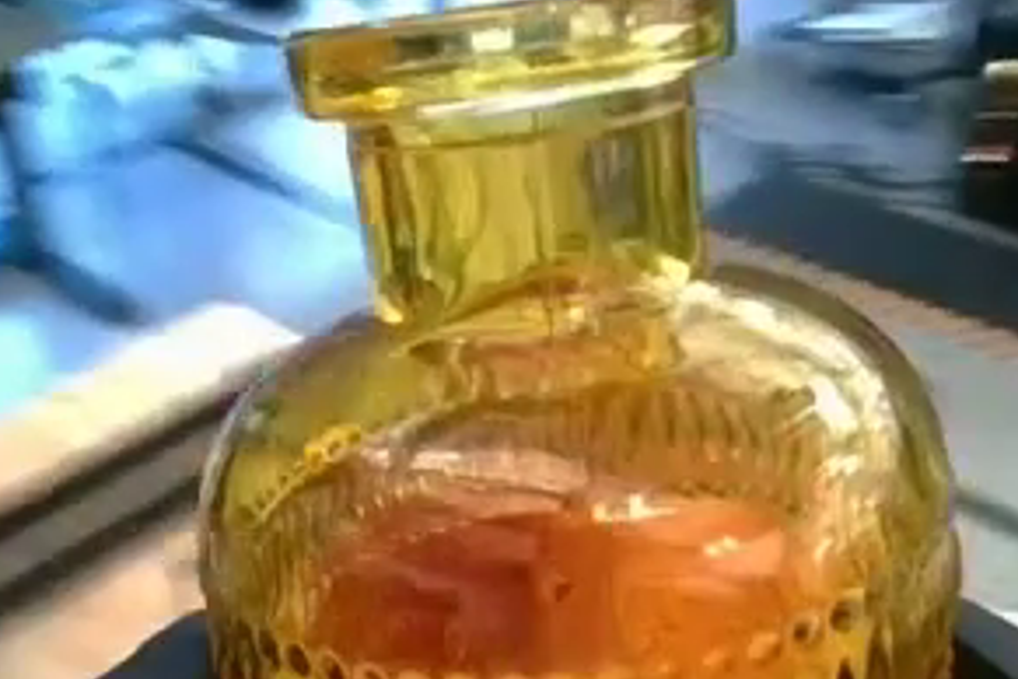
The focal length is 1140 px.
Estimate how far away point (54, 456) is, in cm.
74.3
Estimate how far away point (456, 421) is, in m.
0.08
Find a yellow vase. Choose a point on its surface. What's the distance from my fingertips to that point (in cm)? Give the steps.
Where the fingertips would meet: pixel (575, 657), depth ≈ 10.9 cm
Yellow vase: pixel (578, 547), depth ≈ 7.4 cm
Forward = object depth - fingertip depth = 7.4 - 10.9 = -3.5 cm
Right of the fingertips ≈ -0.3 cm
Down from the fingertips ≈ -1.3 cm
Distance = √(forward² + right² + down²) = √((-3.5)² + (-0.3)² + (-1.3)²) = 3.7 cm
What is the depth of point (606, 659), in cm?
7.3
